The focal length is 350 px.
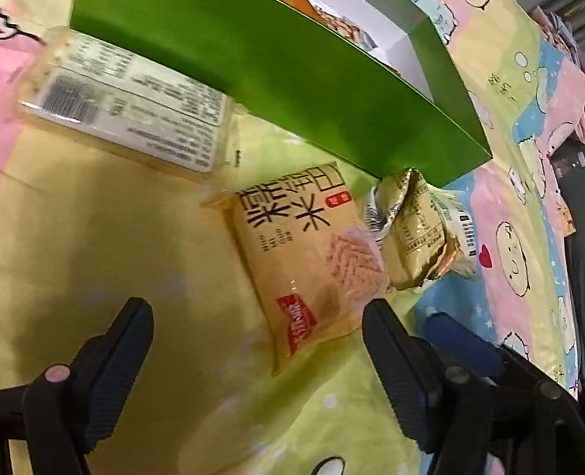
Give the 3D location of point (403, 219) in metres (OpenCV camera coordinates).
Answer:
(0.061, -0.009, 0.183)

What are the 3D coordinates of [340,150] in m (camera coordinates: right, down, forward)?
(0.031, -0.056, 0.220)

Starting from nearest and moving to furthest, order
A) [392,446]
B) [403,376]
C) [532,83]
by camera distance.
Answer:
[403,376]
[392,446]
[532,83]

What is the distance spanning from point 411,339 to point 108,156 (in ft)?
0.450

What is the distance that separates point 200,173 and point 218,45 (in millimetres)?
64

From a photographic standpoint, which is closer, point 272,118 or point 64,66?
point 64,66

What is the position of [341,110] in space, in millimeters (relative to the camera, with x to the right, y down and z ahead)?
(28, -71, 186)

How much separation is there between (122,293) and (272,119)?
130 mm

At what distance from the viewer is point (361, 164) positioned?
0.761 ft

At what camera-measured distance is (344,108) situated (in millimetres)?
184

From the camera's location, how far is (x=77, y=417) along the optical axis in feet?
0.199

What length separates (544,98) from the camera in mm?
618

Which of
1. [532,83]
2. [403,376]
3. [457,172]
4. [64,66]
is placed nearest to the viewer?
[403,376]

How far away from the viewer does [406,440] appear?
0.174 metres

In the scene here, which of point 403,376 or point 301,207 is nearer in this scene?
point 403,376

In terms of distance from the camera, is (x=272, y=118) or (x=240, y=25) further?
(x=272, y=118)

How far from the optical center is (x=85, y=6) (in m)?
0.117

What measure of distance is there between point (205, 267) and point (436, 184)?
7.26 inches

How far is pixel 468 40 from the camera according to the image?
0.531 meters

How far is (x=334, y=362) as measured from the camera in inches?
6.58

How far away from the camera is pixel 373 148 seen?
0.708 feet

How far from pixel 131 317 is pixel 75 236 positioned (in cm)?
4.9

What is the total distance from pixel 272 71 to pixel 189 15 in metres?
0.051
